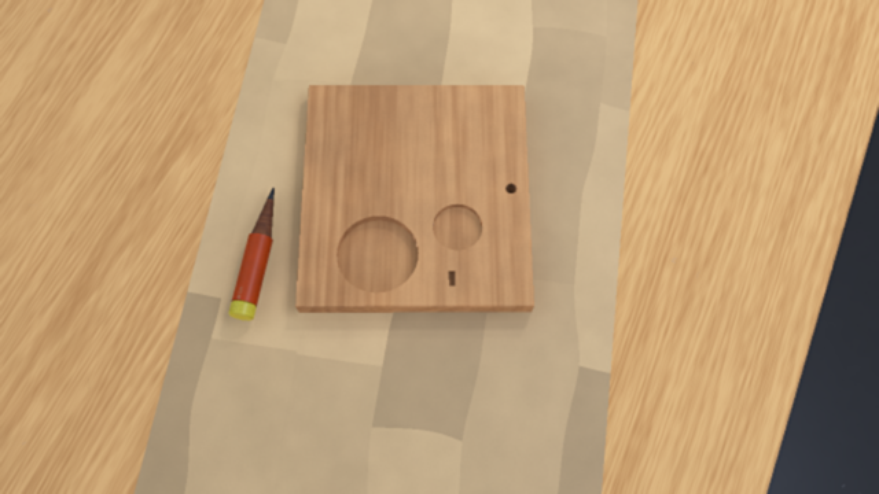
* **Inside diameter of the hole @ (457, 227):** 32 mm
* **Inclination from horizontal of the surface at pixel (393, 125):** 0 deg
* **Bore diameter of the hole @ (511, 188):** 7 mm
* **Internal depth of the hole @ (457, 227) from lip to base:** 5 mm
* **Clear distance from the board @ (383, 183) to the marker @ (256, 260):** 18 mm
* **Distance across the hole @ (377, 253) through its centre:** 52 mm
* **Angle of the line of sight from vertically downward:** 20 deg
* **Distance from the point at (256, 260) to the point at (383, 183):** 96 mm
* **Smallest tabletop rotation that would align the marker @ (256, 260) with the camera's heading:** 9 deg
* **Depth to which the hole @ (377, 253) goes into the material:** 8 mm
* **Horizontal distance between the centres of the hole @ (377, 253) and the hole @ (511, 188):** 98 mm
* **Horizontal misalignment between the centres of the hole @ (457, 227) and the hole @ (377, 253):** 54 mm
